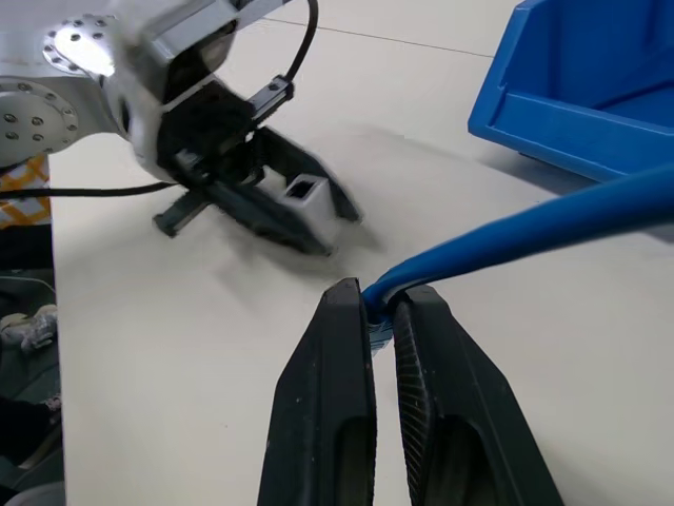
depth at the coupler at (302, 194) = 213 mm
line length the point at (234, 132) to the point at (589, 100) = 209 mm
distance camera to the point at (137, 105) = 191 mm
deeper of the point at (373, 311) and the point at (589, 481) = the point at (589, 481)
closest between the point at (234, 132) and the point at (432, 333) = the point at (432, 333)
the point at (589, 100) distance from lens = 246 mm
the point at (651, 16) depth estimate = 244 mm
